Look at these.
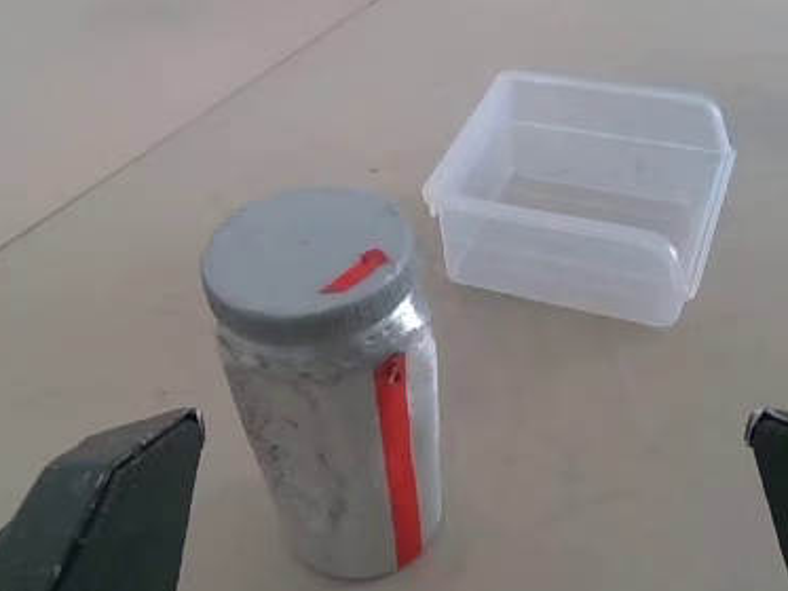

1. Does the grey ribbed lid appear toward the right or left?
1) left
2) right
1) left
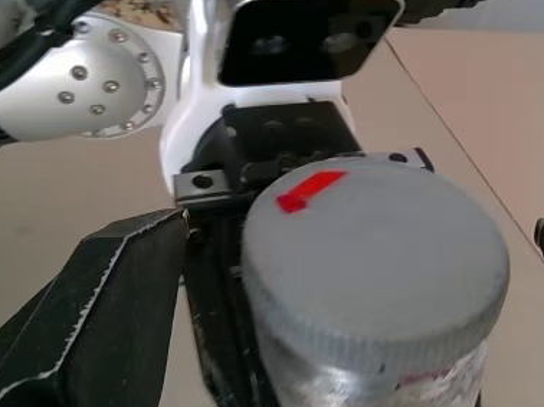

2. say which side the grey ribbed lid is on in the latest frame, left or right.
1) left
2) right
2) right
